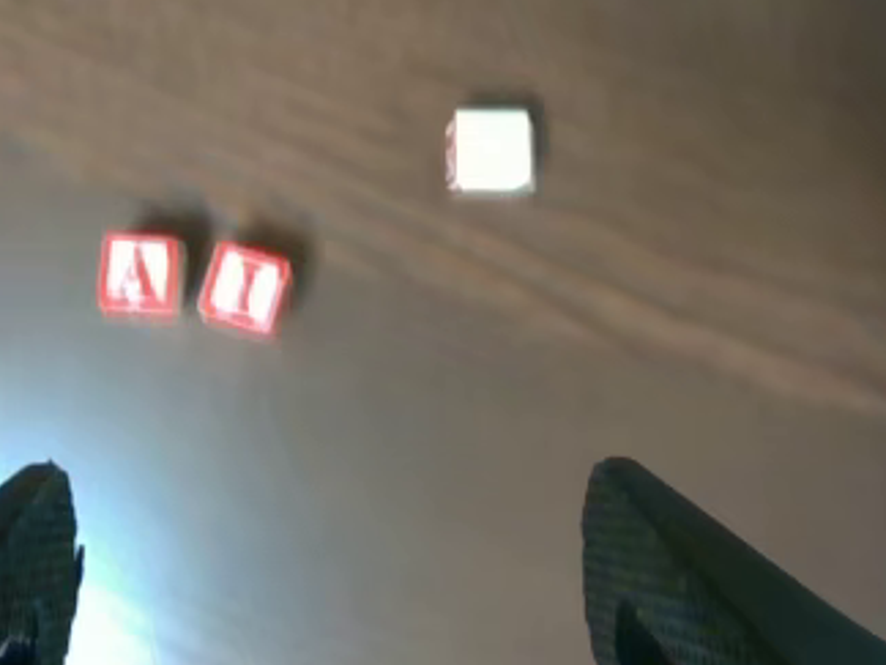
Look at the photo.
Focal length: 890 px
Which side of the red-faced block at [140, 258], right or left from the camera's view, can a gripper come in from sideways with no risk of bumping the stray block at [493, 143]? Answer: Left.
Starting your eye at the red-faced block at [140, 258] in the image and moving it to the stray block at [493, 143], does your gaze move right or left? Answer: Right.
